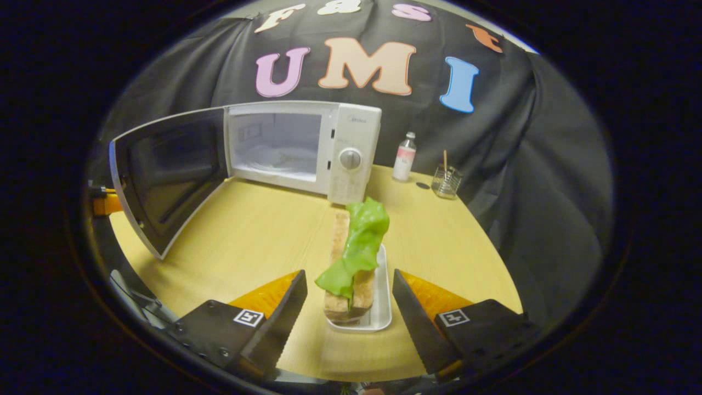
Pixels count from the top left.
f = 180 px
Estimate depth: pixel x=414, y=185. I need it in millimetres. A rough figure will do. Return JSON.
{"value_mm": 636}
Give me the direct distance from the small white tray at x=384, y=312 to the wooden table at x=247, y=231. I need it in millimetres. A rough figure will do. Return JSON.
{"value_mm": 299}
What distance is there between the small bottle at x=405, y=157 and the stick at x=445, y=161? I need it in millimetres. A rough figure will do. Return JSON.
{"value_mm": 169}
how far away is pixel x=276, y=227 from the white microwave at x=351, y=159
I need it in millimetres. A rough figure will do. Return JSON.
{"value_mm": 221}
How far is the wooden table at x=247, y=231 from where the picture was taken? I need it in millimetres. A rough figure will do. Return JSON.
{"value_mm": 305}
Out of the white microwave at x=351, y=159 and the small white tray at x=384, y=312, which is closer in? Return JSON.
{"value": "small white tray"}
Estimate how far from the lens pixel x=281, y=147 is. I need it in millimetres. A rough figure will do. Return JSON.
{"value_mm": 555}
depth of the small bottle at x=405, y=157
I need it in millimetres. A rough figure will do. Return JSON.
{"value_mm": 579}
